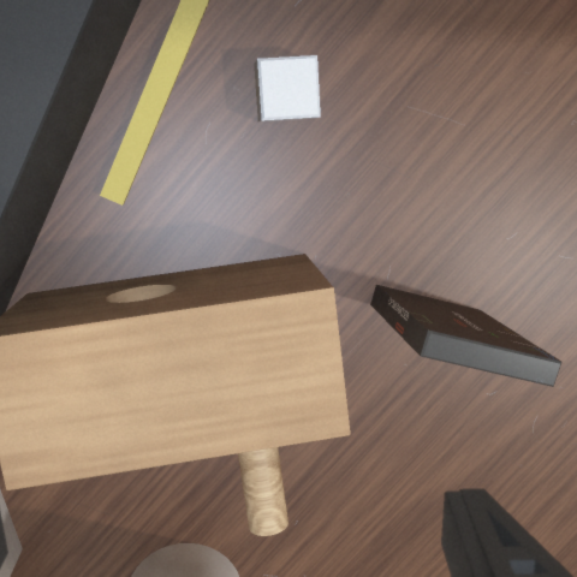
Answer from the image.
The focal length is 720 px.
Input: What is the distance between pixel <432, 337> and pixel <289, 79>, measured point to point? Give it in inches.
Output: 4.5
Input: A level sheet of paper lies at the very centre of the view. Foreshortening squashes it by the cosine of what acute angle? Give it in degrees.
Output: 13
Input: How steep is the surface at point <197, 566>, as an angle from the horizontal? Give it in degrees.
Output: 84
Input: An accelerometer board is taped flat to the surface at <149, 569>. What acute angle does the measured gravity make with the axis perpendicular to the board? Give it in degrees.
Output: 84
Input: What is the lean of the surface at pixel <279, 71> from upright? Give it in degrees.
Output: 90
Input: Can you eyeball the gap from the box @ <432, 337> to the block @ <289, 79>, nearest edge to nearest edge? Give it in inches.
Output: 3.1
